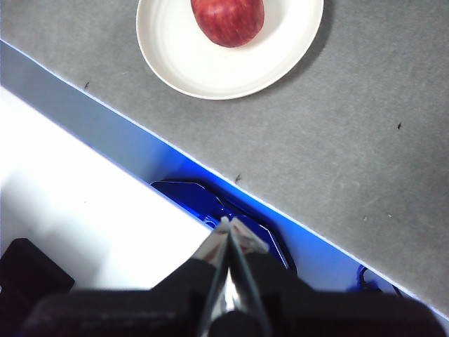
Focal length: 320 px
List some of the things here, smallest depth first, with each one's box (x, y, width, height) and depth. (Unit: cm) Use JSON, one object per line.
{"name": "red apple", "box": [191, 0, 73, 47], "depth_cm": 30.1}
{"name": "black plastic part", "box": [0, 239, 74, 98], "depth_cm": 34.8}
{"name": "white plate", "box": [136, 0, 187, 100], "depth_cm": 37.0}

